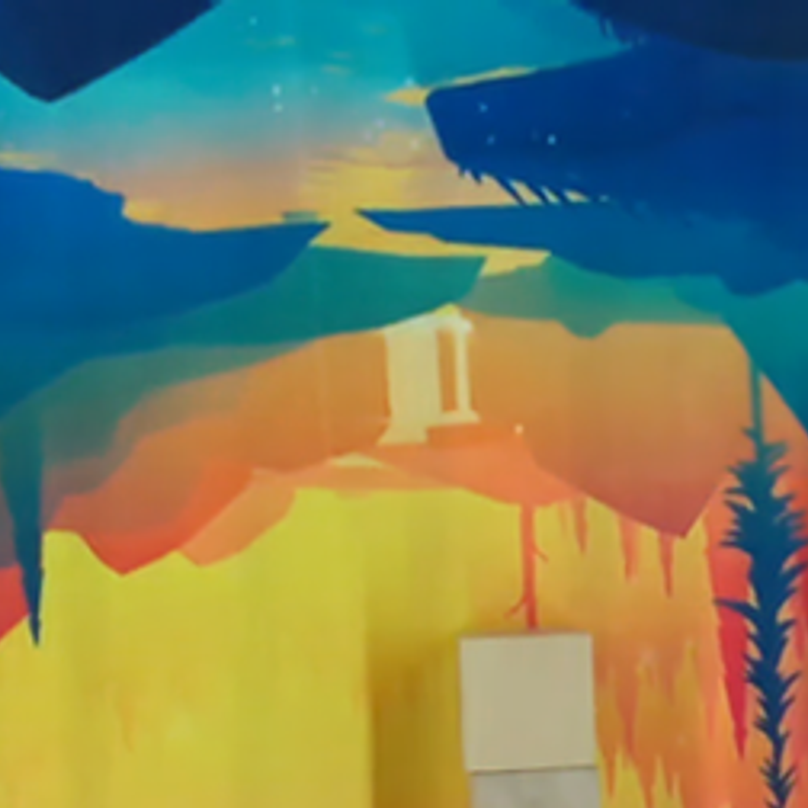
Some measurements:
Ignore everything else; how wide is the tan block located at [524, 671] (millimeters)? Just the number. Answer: 28
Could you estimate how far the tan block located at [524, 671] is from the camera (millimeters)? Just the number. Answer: 317
